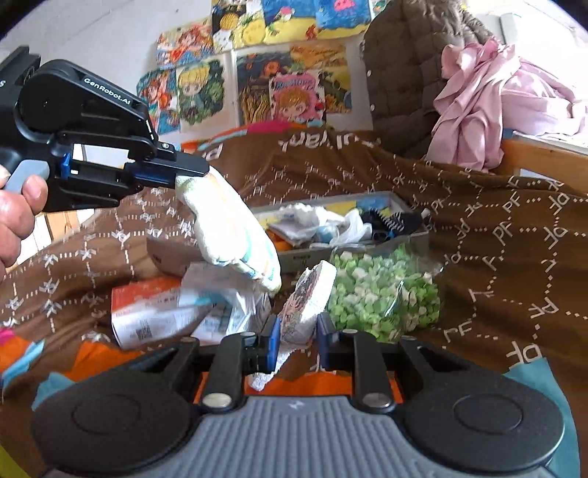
point (427, 259) vs point (295, 254) nearer camera: Point (427, 259)
distance from camera to point (391, 269): 0.292 metres
distance between point (411, 357) and point (403, 307): 0.186 metres
depth of point (403, 307): 0.246 metres
farther item, point (384, 135) vs point (504, 120): Point (384, 135)
